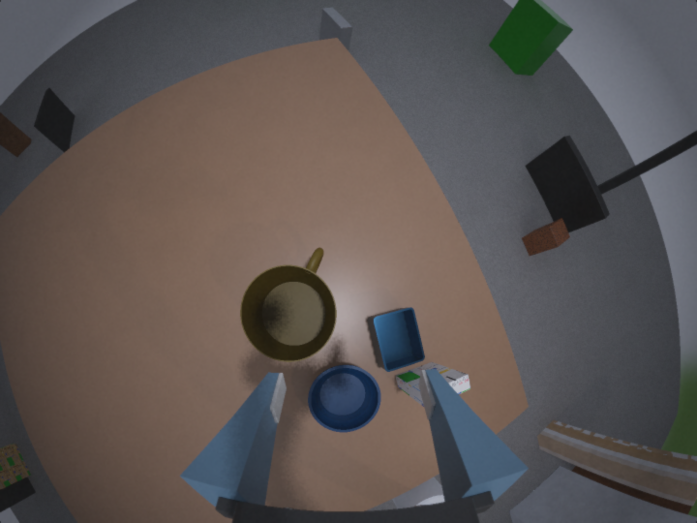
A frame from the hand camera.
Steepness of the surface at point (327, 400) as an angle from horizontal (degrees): 1 degree
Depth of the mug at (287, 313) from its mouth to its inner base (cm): 9 cm
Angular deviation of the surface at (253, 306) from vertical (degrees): 3 degrees
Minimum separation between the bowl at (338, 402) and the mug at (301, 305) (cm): 3 cm
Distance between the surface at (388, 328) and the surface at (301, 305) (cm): 12 cm
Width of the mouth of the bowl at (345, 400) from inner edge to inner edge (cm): 8 cm
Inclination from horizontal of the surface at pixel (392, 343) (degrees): 0 degrees
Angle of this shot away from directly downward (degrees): 14 degrees
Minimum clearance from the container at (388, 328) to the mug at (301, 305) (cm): 5 cm
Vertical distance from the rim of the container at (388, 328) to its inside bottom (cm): 4 cm
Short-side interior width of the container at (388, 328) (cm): 5 cm
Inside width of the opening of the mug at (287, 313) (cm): 9 cm
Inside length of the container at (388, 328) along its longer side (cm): 7 cm
